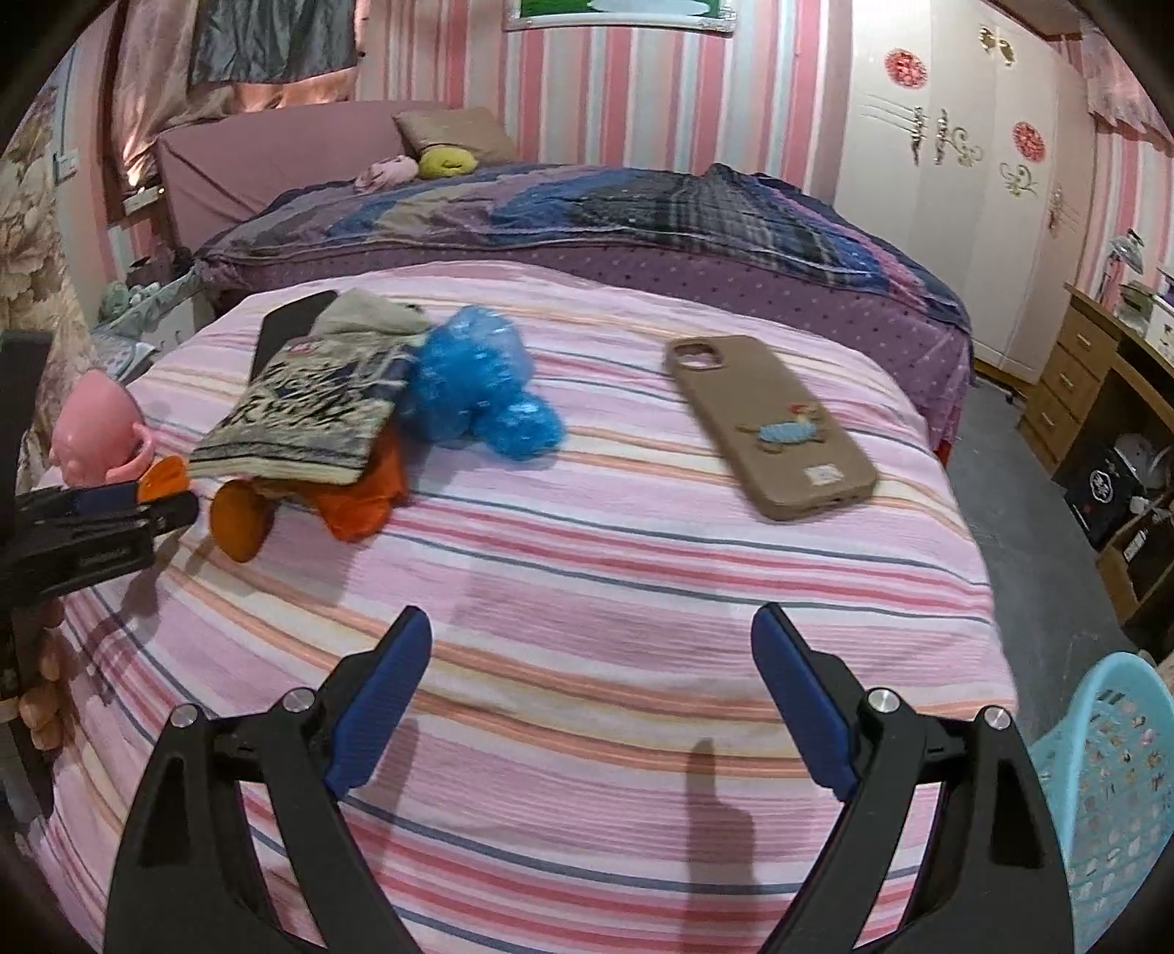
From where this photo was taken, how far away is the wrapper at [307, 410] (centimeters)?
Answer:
16.0 centimeters
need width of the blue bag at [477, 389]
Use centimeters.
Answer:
6.4 centimeters
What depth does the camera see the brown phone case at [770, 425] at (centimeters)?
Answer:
21.9 centimeters
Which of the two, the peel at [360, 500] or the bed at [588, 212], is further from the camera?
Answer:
the bed
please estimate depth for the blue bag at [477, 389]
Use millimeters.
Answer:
197 millimeters
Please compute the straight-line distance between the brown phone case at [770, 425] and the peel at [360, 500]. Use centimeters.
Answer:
19.8 centimeters
